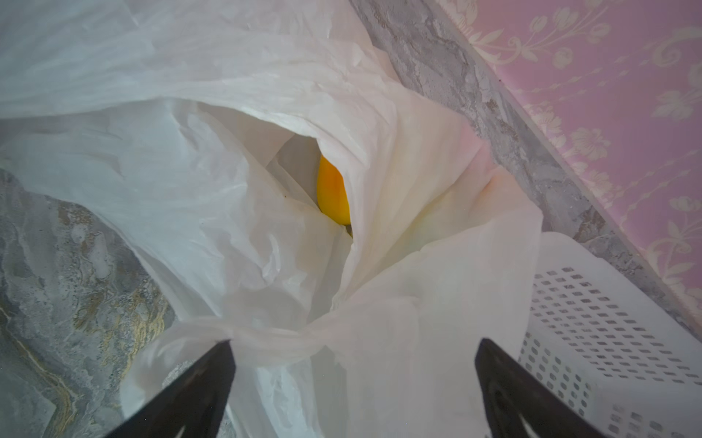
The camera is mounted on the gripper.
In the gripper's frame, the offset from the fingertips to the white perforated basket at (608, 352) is 274 mm right, 154 mm down and 107 mm forward.
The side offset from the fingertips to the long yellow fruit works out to 17 mm left.
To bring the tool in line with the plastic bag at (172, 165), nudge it left.
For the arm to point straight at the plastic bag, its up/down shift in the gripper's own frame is 51 mm up.
